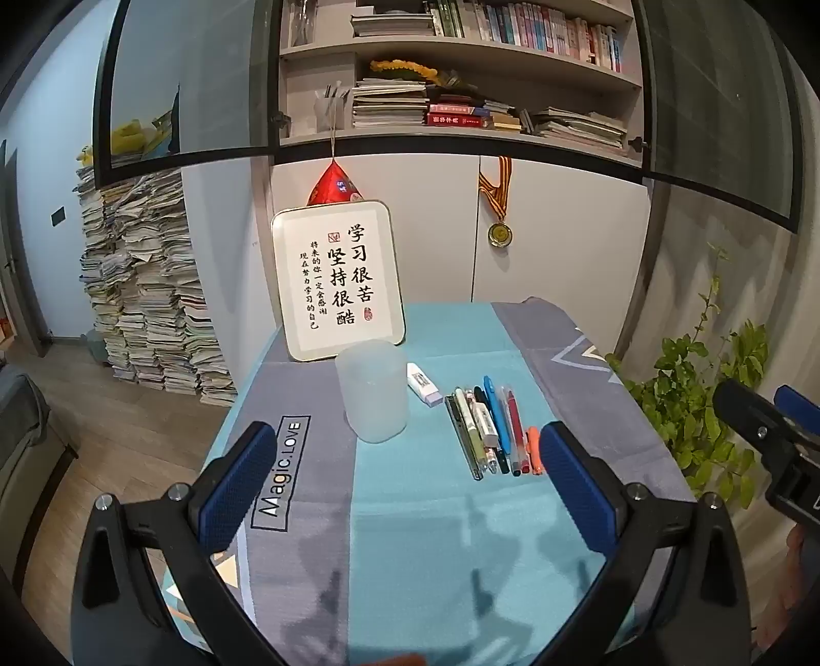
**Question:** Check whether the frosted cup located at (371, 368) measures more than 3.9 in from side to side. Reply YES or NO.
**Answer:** NO

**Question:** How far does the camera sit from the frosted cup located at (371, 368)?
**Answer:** Roughly 34.9 cm from the viewpoint.

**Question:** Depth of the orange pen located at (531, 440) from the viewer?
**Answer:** Looks like 33.4 cm.

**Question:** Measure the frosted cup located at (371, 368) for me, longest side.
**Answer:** I make the frosted cup located at (371, 368) about 11.3 cm.

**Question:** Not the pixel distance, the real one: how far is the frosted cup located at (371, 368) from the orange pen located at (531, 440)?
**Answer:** Best guess: 20.4 cm.

